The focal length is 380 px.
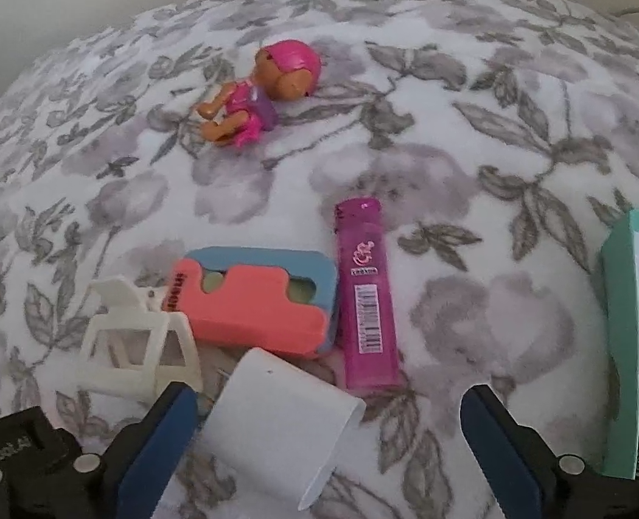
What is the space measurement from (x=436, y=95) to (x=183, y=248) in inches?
6.55

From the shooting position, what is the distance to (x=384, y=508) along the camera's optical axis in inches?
4.37

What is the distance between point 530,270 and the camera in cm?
14.1

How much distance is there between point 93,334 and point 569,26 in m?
0.398

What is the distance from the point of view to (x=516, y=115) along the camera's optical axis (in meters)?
0.182

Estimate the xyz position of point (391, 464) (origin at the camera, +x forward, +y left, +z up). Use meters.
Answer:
(0.119, -0.026, -0.073)

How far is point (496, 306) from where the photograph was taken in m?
0.137

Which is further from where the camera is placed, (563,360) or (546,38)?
(546,38)

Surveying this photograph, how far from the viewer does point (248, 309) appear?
0.137 meters

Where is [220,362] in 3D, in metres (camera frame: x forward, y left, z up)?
(0.150, 0.042, -0.043)

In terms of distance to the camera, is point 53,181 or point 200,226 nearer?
point 200,226

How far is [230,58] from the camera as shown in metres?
0.260

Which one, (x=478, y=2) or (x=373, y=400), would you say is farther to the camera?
(x=478, y=2)

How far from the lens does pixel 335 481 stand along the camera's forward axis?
0.119 m

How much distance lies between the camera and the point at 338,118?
20.4cm

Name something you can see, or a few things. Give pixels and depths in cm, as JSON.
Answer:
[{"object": "white cup", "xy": [280, 432], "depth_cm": 10.8}, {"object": "teal tray", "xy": [618, 334], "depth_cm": 10.7}]

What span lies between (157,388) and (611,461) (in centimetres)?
16.9
